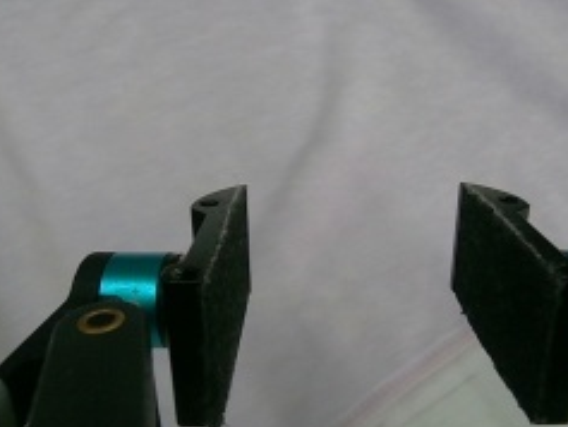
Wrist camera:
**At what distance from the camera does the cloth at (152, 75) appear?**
Maybe 25.1 cm.

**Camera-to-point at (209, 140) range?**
22.9 cm or so.

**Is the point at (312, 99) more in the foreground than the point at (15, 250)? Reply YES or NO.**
NO

